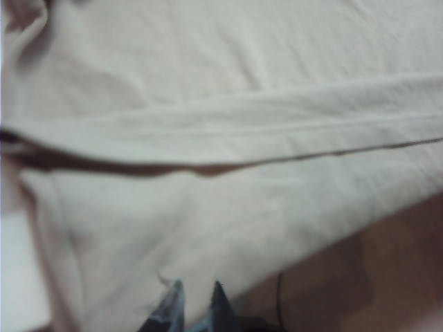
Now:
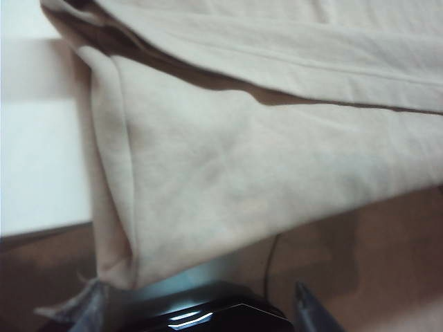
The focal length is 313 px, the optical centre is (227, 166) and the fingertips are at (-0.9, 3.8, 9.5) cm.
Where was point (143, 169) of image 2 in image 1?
[89, 271]
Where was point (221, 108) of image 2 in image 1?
[162, 193]
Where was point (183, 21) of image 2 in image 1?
[119, 120]
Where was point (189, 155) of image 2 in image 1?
[134, 246]
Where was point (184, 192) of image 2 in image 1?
[134, 282]
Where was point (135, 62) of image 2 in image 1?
[73, 172]
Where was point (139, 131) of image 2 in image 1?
[81, 237]
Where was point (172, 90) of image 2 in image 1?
[111, 189]
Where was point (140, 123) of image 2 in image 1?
[81, 229]
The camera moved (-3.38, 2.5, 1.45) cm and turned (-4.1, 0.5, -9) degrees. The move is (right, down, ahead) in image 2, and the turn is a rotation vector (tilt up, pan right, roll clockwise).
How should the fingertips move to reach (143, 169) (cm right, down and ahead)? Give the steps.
Match in image 1: (89, 271)
Lens distortion: small
Without the rotation = (89, 271) rotated by (4.1, -0.5, 9) degrees = (76, 225)
Parallax in x = 76 − 143 = -67 px
Pixels from centre = 76 − 227 = -151 px
Depth = (focal length × move right − pixels from centre × move ahead) ÷ parallax = (313 × (-3.38) − (-151) × 1.45) ÷ (-67) = (-1057.94 − (-218.95)) ÷ (-67) = -838.99 ÷ (-67) = 12.5 cm
Right of the camera = (x − centre x) × depth ÷ focal length = (143 − 227) × 12.5 ÷ 313 = -3.4 cm
Down from the camera = (y − centre y) × depth ÷ focal length = (169 − 166) × 12.5 ÷ 313 = 0.1 cm
From the fingertips = (right, down, depth) − fingertips = (-3.4, 0.1, 12.5) − (-0.9, 3.8, 9.5) = (-2.5, -3.7, 3.0) cm
Would closing now pinch that exact spot? no
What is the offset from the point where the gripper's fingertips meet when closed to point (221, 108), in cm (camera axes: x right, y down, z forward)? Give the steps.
Match in image 1: (162, 193)
Lens distortion: small
Without the rotation = (162, 193) rotated by (4.1, -0.5, 9) degrees = (158, 160)
Parallax in x = 158 − 221 = -63 px
Pixels from centre = 158 − 227 = -69 px
Depth = (focal length × move right − pixels from centre × move ahead) ÷ parallax = (313 × (-3.38) − (-69) × 1.45) ÷ (-63) = (-1057.94 − (-100.05)) ÷ (-63) = -957.89 ÷ (-63) = 15.2 cm
Right of the camera = (x − centre x) × depth ÷ focal length = (221 − 227) × 15.2 ÷ 313 = -0.3 cm
Down from the camera = (y − centre y) × depth ÷ focal length = (108 − 166) × 15.2 ÷ 313 = -2.8 cm
From the fingertips = (right, down, depth) − fingertips = (-0.3, -2.8, 15.2) − (-0.9, 3.8, 9.5) = (0.6, -6.6, 5.7) cm
Would closing now pinch that exact spot? no
